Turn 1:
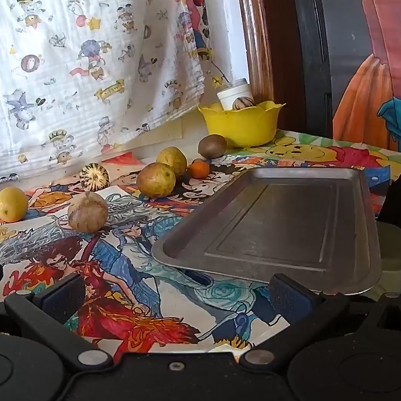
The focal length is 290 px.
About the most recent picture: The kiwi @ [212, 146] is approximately 0.064 metres in width.
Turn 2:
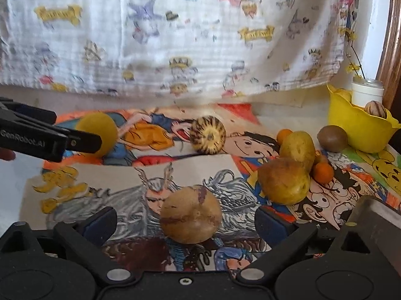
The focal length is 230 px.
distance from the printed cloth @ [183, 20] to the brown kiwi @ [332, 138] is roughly 0.330 metres
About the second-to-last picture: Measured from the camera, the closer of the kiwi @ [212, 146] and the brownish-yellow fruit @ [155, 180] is the brownish-yellow fruit.
